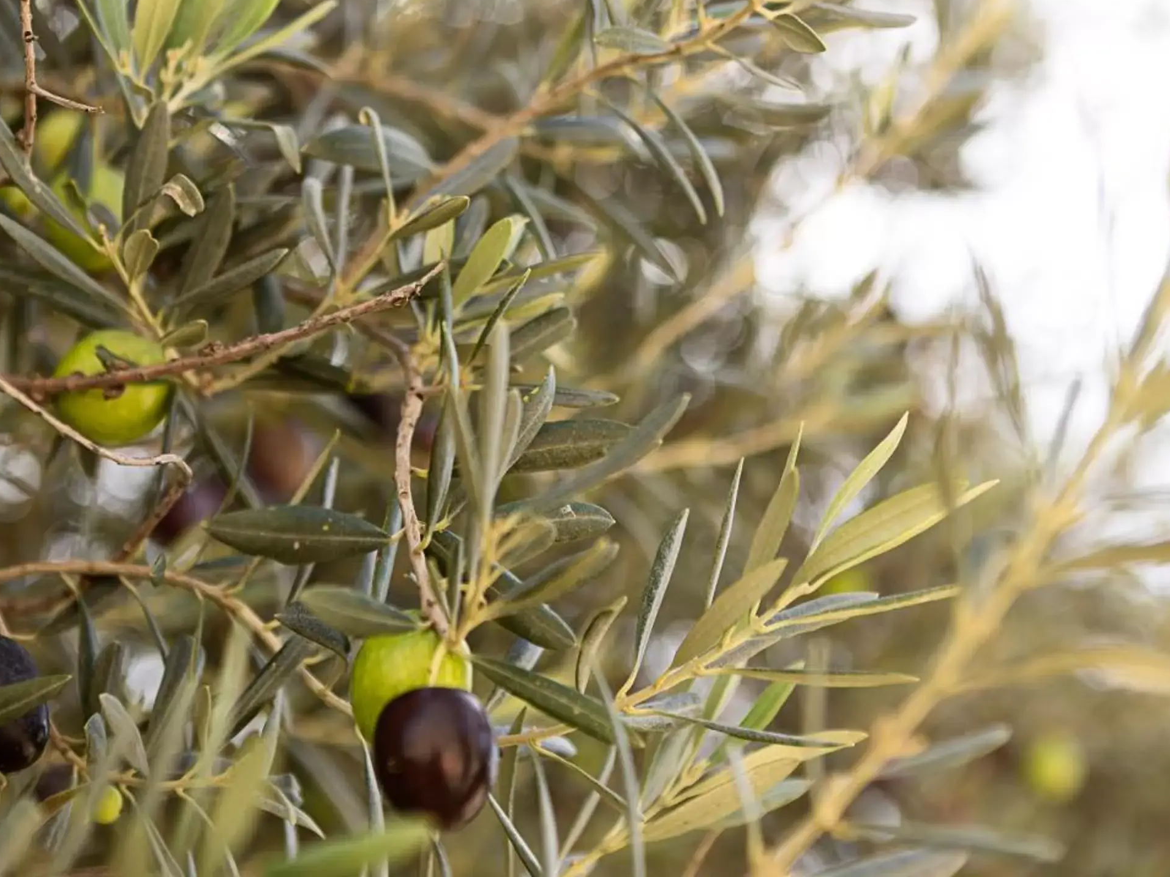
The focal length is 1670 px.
To grasp the green olive at (109, 402), the gripper must open about two centimetres.
Comparing the green olive at (109, 402) and the dark purple olive at (436, 754), the smaller distance from the camera belongs to the dark purple olive.
A grasp on the dark purple olive at (436, 754) requires a jaw opening of about two centimetres.
